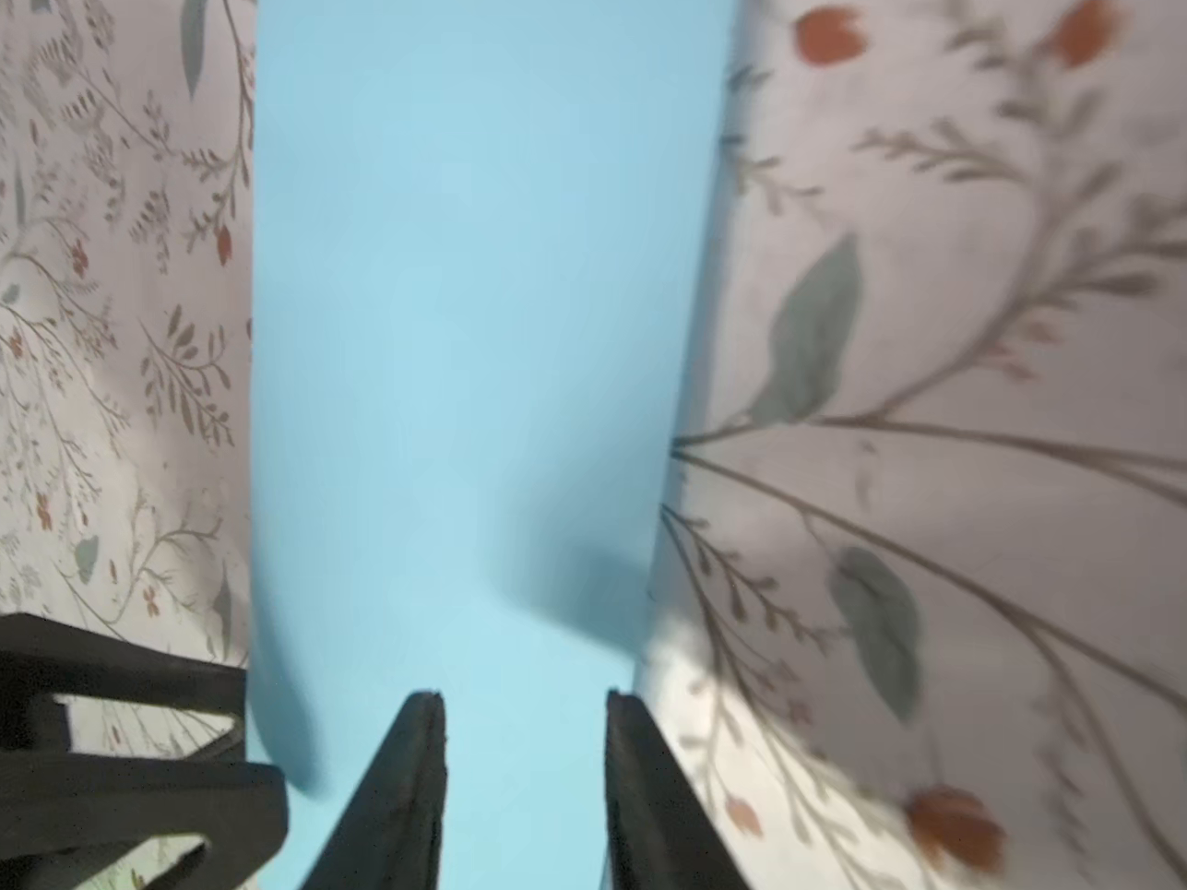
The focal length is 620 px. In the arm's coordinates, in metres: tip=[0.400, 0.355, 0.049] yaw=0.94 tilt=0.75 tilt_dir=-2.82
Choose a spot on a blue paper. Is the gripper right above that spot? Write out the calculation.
Blue paper: at (496, 75)
Where the gripper would land: (573, 685)
Offset right in the image ≈ -0.013 m
Offset up in the image ≈ 0.098 m
Image right, in the arm's axes = (cos(yaw), sin(yaw)) = (cos(0.94), sin(0.94)) = (0.590, 0.808)
Image up, in the arm's axes = (-sin(yaw), cos(yaw)) = (-0.808, 0.590)
Move = offset right × image right + offset up × image up = -0.013 × (0.590, 0.808) + 0.098 × (-0.808, 0.590) = (-0.087, 0.047) m
New position = tip + move = (0.400, 0.355) + (-0.087, 0.047) = (0.313, 0.402) m
Distance to move = √((-0.087)² + 0.047²) = 0.099 m
Lined up (within 0.02 m)? 0.099 ≥ 0.02, so no
